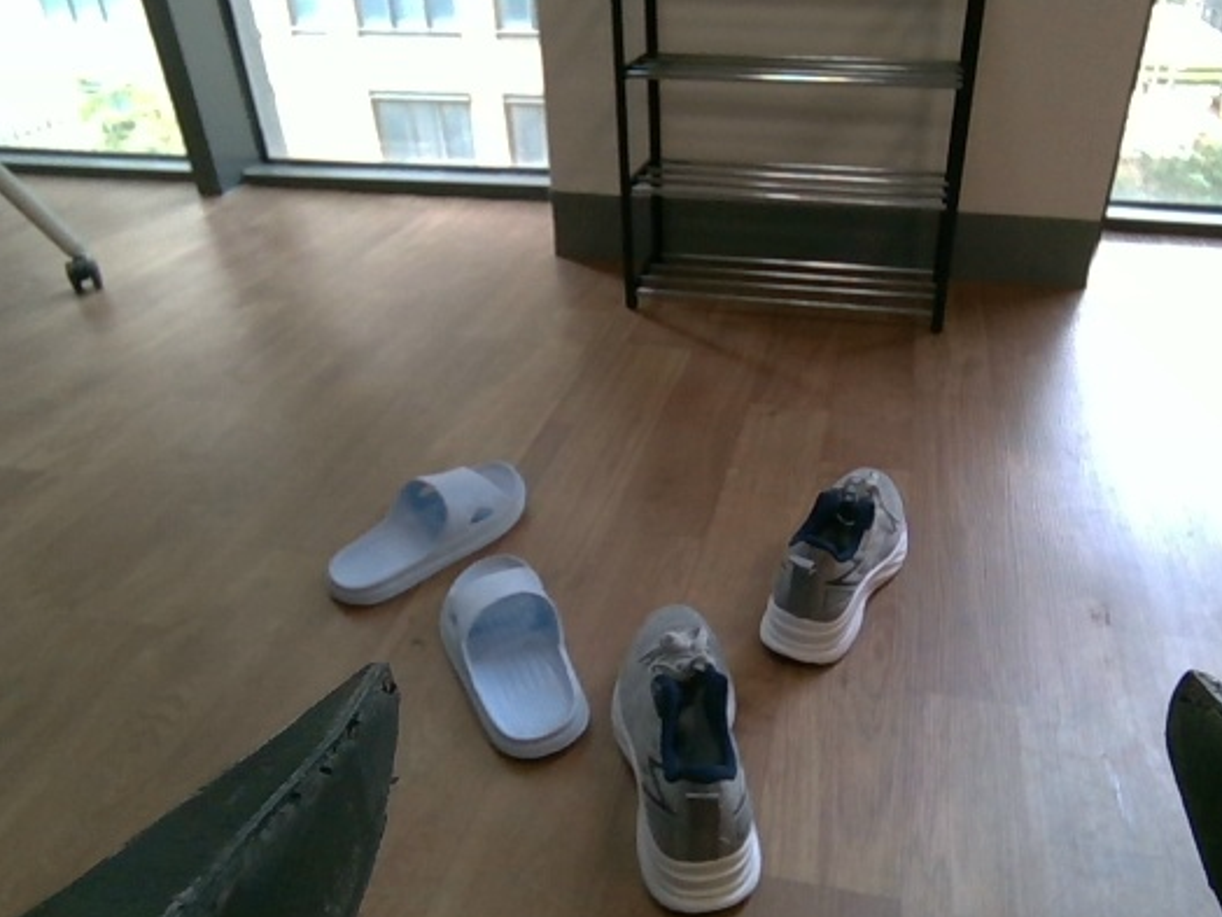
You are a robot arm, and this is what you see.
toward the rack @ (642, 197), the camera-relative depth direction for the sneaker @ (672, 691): farther
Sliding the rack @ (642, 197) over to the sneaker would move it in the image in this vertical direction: down.
